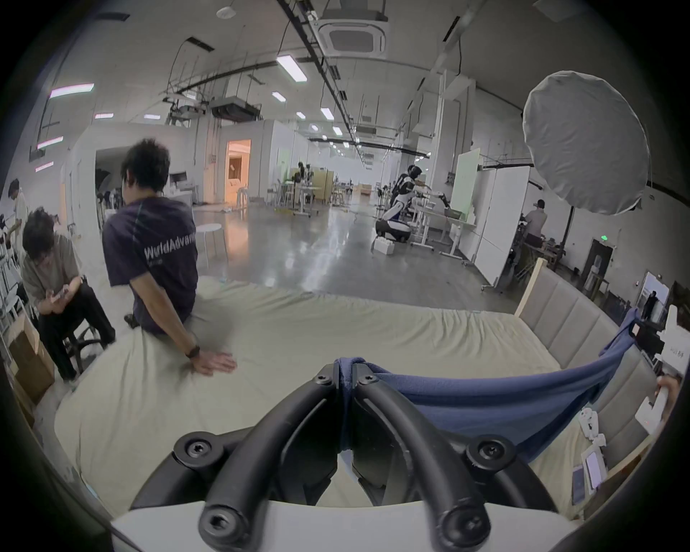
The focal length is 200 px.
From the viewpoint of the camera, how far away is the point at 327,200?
6226 mm

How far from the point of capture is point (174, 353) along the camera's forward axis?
20.47 inches

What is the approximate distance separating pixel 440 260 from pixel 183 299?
353.6 centimetres

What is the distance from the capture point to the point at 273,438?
0.160ft

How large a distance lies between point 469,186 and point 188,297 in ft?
13.96

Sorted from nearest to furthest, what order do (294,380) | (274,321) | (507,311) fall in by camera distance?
(294,380) < (274,321) < (507,311)

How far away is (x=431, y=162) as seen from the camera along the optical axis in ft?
16.17

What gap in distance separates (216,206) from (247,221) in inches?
96.88

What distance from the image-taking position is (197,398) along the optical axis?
411 mm

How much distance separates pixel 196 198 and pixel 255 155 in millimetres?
2522

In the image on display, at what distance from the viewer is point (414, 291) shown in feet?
7.21

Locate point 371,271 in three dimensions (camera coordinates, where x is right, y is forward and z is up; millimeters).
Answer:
(324, 2571, 73)

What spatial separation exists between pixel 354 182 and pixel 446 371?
21.107ft

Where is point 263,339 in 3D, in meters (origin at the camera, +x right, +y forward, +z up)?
(-0.292, 0.676, -0.225)

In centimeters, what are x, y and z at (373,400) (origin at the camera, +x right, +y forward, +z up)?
(1.1, 7.2, -5.0)

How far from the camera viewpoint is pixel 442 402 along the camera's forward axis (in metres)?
0.12

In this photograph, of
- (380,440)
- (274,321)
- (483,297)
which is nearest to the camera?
(380,440)

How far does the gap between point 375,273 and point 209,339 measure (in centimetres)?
211.8

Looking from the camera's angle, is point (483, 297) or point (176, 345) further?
point (483, 297)

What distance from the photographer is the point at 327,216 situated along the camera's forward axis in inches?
209.08

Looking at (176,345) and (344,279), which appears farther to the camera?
(344,279)

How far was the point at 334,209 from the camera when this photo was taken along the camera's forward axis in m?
6.24

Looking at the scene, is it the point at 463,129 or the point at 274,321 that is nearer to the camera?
the point at 274,321
